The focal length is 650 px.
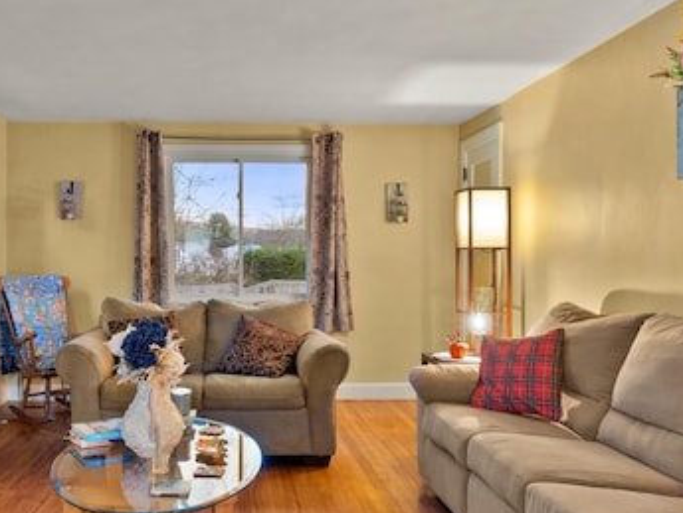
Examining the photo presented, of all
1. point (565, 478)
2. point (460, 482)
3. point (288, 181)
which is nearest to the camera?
point (565, 478)

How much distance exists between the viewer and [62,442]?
13.3 ft

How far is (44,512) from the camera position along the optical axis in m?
2.95

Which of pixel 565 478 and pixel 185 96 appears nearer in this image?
pixel 565 478

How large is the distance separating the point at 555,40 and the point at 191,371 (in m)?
2.92

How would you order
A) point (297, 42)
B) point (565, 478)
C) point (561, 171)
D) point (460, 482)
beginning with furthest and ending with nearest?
point (561, 171) → point (297, 42) → point (460, 482) → point (565, 478)

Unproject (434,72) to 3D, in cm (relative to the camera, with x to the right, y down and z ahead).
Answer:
(56, -115, 423)

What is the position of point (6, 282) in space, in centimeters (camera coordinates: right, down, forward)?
(-258, 20, 469)

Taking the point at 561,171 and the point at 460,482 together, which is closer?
the point at 460,482

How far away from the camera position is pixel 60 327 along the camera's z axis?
193 inches

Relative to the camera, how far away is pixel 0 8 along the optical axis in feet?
9.51

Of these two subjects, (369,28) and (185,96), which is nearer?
(369,28)

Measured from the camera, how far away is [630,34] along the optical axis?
3582mm

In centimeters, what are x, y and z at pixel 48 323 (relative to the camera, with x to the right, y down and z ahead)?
(-231, 53, 484)

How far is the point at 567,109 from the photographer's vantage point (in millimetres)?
4185

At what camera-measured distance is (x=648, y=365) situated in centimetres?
275

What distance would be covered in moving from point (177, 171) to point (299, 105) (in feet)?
4.19

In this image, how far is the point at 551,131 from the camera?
14.4 feet

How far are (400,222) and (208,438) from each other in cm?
350

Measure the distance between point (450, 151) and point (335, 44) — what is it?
246 centimetres

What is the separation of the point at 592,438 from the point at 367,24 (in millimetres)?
2196

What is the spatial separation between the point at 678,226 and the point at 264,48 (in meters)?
2.23

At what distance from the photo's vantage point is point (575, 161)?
4098 mm
